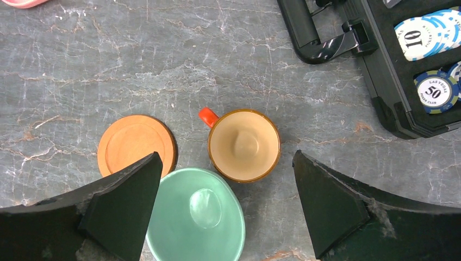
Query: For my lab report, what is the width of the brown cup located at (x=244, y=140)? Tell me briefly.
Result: Around 63 mm, I'd say.
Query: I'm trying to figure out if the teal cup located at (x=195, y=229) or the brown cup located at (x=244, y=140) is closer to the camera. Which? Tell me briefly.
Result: The brown cup, it seems.
